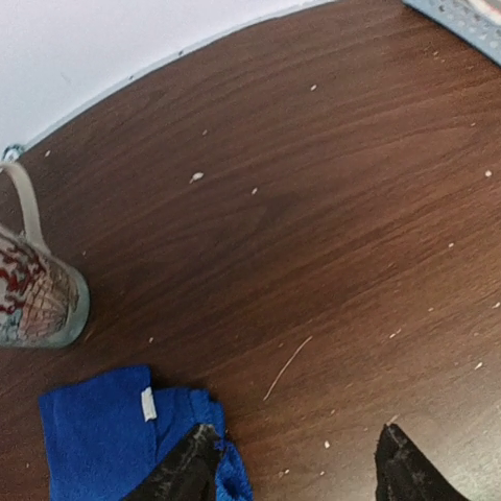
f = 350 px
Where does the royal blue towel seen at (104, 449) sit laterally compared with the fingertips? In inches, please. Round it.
5 to the left
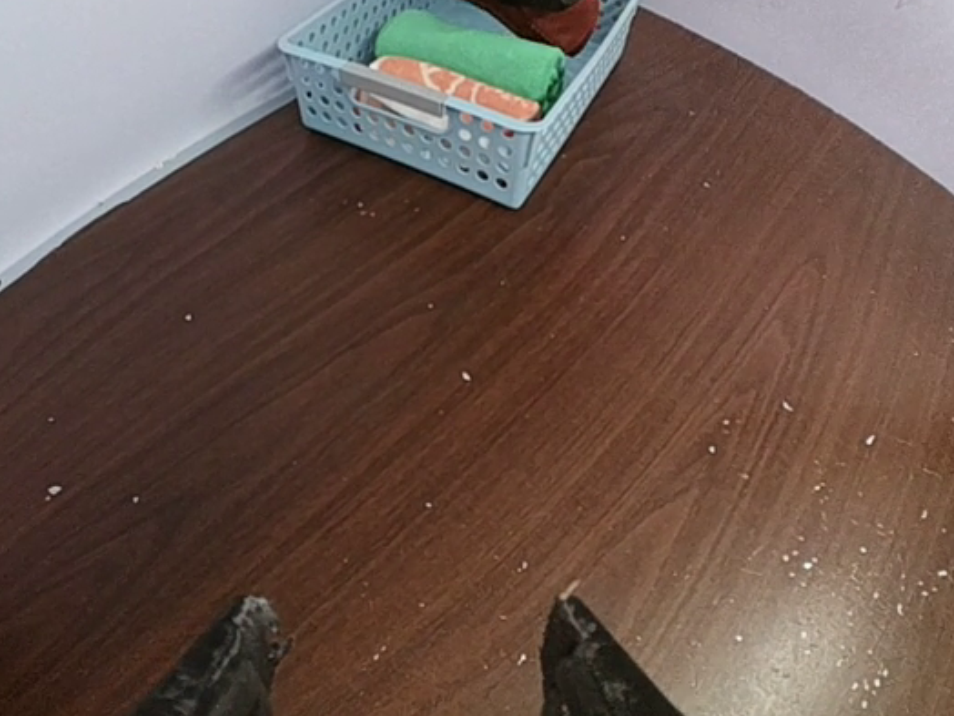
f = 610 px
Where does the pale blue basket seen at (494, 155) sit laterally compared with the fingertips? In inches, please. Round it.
2 to the right
